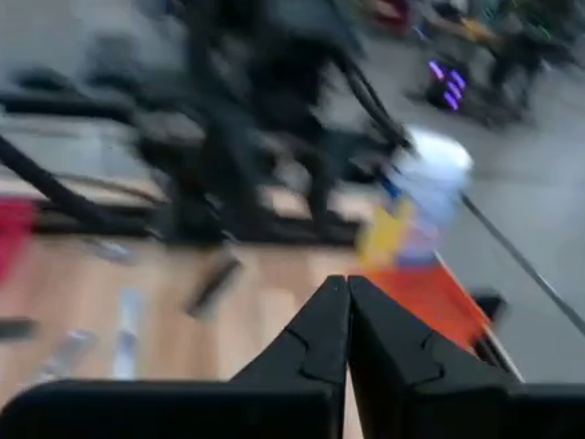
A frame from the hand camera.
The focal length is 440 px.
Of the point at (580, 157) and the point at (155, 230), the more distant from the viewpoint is the point at (580, 157).
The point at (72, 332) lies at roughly 0.483 meters from the camera.
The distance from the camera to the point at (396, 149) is 0.310 meters.
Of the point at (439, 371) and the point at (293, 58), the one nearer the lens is the point at (439, 371).
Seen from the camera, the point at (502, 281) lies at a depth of 2.206 meters.
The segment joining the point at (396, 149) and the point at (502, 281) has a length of 2.179 meters.
